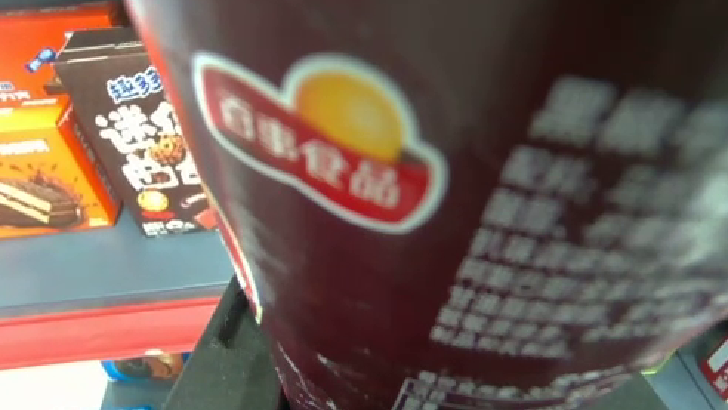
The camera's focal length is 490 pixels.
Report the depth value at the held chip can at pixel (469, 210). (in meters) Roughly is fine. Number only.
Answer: 0.03
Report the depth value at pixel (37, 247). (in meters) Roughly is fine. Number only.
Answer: 0.37
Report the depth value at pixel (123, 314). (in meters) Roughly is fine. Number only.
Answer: 0.33
